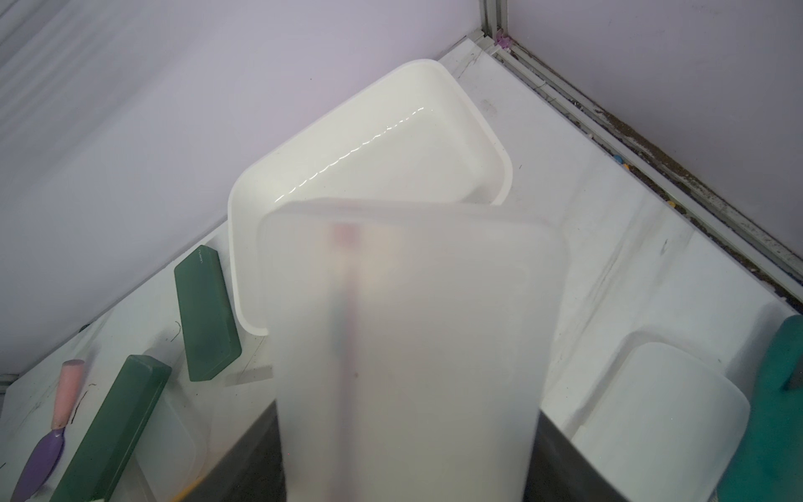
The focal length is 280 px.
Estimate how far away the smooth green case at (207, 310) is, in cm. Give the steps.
Actual span ~ 20.0 cm
Edges: (198, 246), (216, 374)
Apparent span = sqrt((216 - 198)**2 + (374 - 246)**2) = 129 px
Depth = focal length * actual span / apparent span = 280 * 20.0 / 129 = 43.4 cm
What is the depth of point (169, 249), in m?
0.548
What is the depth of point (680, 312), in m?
0.253
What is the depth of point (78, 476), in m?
0.375
